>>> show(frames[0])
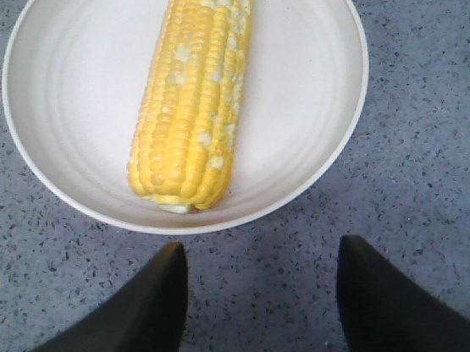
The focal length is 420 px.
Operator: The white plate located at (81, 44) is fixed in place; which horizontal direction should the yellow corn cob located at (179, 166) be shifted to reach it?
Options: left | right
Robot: left
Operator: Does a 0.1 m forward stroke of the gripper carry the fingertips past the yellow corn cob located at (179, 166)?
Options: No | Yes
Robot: Yes
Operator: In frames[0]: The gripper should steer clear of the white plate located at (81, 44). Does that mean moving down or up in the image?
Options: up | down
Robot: down
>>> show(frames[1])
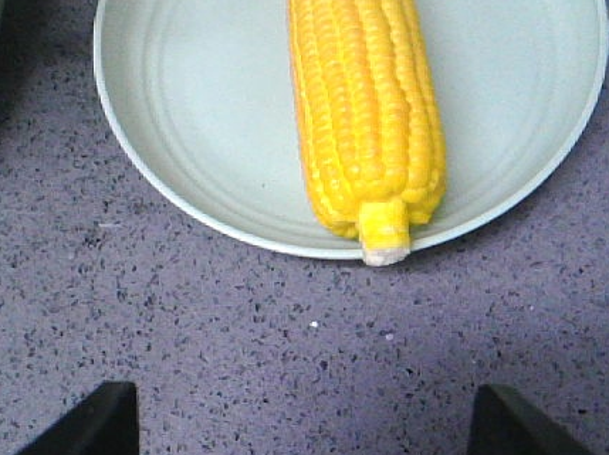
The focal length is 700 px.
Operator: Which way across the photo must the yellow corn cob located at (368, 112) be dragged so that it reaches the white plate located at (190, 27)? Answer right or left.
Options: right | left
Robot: left
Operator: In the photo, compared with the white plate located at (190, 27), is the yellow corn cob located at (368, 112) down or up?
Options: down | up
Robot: down
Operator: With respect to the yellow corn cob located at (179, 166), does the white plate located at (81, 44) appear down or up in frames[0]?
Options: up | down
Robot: up
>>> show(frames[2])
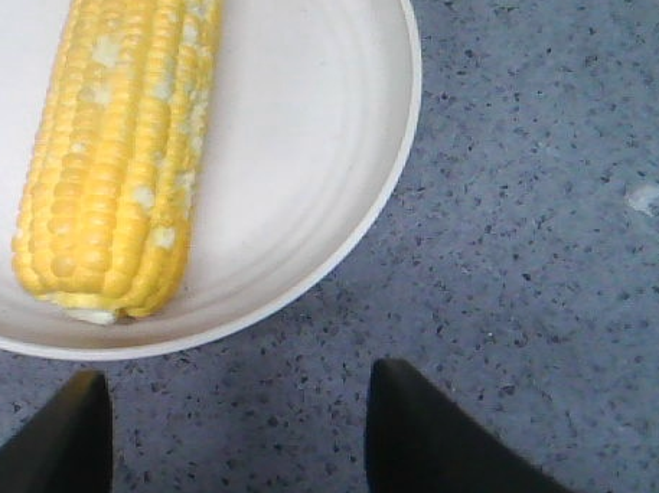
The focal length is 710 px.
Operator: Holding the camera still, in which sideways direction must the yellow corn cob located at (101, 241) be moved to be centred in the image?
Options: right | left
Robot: right
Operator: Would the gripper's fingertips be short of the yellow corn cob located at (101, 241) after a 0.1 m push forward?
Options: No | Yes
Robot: No
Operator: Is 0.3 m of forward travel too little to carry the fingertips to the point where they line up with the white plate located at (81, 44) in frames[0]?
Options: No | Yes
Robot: No
